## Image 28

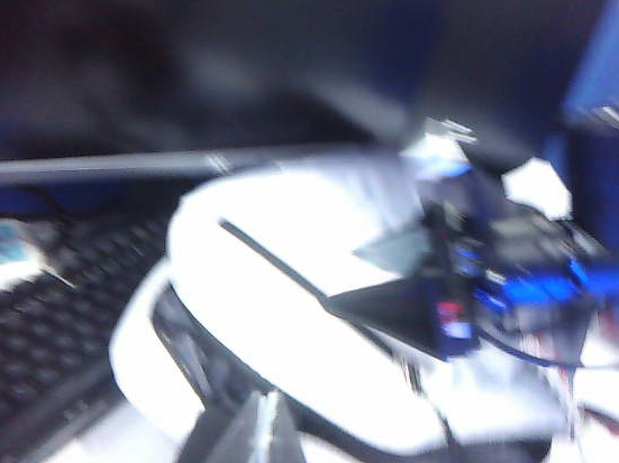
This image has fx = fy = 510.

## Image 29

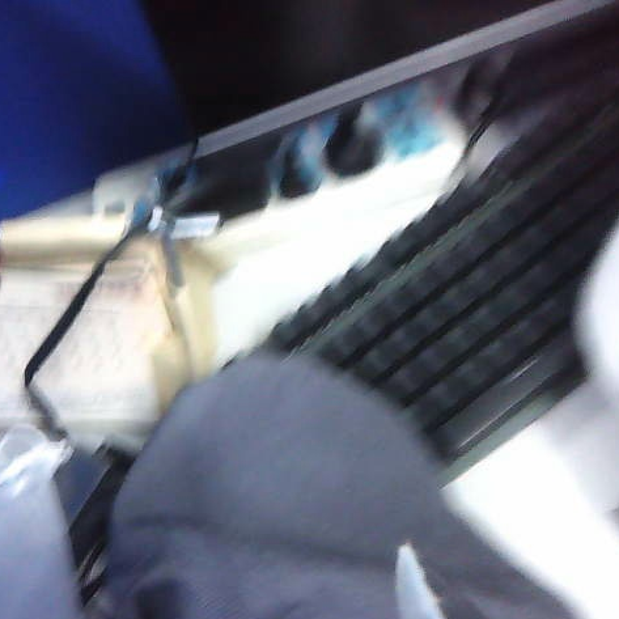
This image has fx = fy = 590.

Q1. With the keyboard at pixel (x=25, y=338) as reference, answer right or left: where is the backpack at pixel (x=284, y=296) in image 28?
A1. right

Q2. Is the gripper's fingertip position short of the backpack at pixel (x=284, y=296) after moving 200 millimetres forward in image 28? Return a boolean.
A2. true

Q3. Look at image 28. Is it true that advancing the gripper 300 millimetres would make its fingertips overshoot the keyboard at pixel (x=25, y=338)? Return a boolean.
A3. true

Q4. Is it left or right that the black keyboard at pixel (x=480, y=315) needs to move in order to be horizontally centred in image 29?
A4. left

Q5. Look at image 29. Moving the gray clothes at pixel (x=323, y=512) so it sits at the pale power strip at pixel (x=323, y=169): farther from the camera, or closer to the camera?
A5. farther

